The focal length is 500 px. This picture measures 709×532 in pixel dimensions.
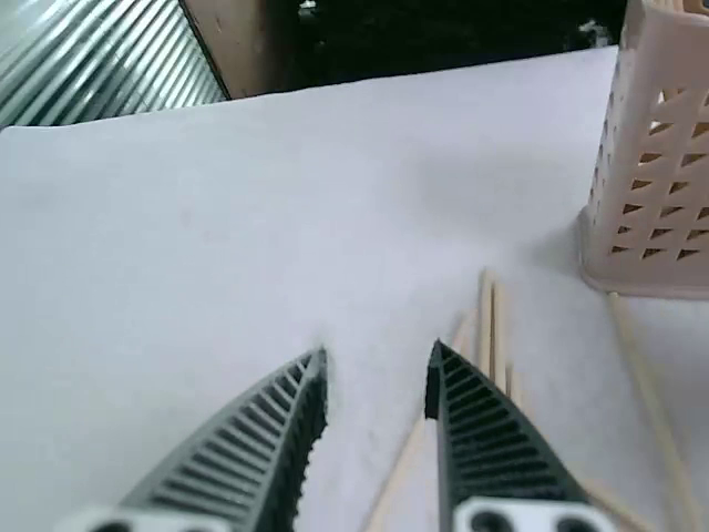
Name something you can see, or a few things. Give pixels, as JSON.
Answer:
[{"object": "ribbed metal panel", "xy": [90, 57]}]

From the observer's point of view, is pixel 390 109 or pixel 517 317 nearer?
pixel 517 317

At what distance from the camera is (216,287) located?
344 millimetres

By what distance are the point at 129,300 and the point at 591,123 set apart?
35.0 centimetres

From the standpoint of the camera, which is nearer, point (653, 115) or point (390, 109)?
point (653, 115)

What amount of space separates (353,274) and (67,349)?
0.667ft

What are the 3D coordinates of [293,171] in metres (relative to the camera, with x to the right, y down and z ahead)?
(-0.051, -0.075, 0.404)

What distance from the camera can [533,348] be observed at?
10.26 inches

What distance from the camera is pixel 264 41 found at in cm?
107.8

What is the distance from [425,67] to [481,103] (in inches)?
16.11

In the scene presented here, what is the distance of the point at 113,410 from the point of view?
302mm

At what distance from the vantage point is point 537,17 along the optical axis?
686mm

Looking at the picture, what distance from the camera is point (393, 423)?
0.26m

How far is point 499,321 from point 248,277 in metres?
0.17

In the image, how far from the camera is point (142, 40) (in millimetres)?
796

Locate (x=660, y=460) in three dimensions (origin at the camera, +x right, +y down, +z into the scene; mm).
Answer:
(131, 84, 215)

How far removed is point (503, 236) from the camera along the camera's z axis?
0.31 metres

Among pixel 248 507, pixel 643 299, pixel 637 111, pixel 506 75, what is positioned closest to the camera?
pixel 248 507
